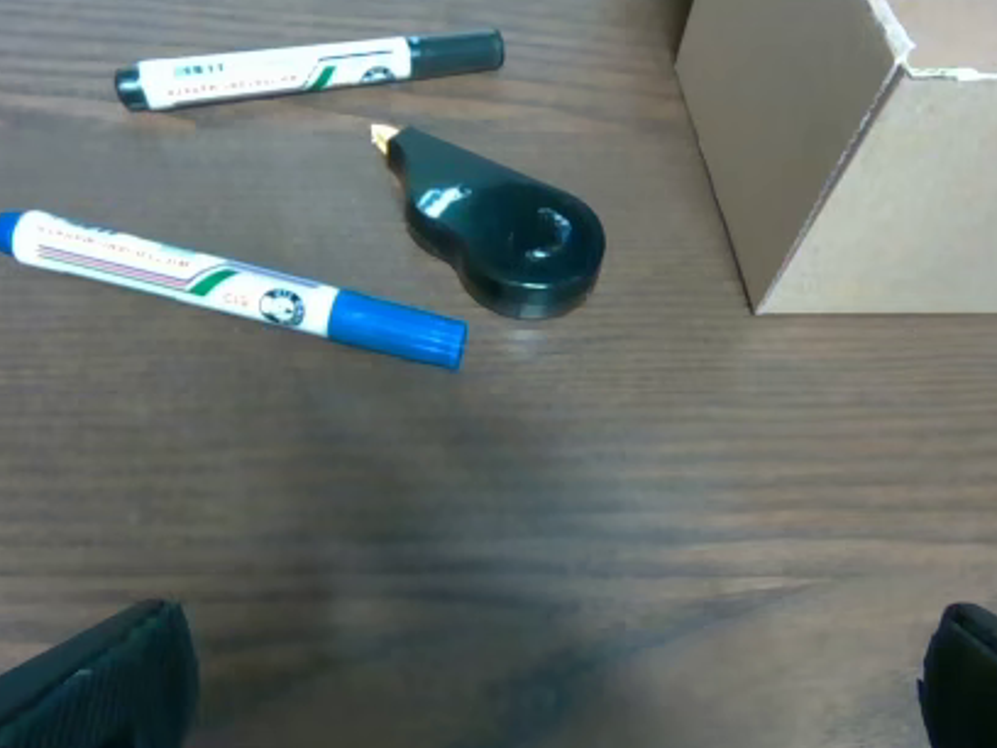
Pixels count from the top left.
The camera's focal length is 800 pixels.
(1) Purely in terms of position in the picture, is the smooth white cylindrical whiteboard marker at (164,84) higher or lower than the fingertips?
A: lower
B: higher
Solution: B
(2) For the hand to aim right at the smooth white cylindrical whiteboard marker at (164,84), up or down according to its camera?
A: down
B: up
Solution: B
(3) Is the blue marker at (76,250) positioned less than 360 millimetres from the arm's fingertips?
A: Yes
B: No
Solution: A
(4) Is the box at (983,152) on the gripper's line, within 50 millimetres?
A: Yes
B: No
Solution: B
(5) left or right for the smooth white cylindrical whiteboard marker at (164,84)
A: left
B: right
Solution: A
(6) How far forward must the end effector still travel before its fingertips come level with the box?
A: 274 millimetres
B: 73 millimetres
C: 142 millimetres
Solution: C
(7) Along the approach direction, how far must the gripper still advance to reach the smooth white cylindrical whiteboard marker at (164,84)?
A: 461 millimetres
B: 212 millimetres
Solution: B
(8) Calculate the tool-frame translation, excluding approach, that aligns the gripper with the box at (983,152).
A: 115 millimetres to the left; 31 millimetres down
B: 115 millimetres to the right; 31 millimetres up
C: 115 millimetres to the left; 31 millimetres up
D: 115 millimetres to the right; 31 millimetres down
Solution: B
